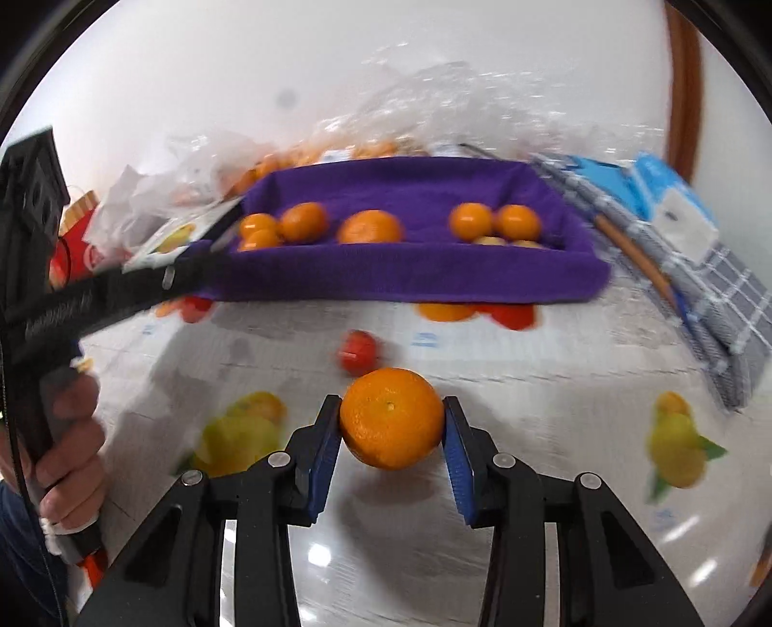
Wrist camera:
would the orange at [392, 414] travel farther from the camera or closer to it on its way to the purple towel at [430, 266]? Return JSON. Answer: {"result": "farther"}
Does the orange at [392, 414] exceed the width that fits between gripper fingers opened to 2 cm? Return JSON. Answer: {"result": true}
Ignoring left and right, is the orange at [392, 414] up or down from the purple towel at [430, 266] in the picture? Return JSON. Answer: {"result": "down"}
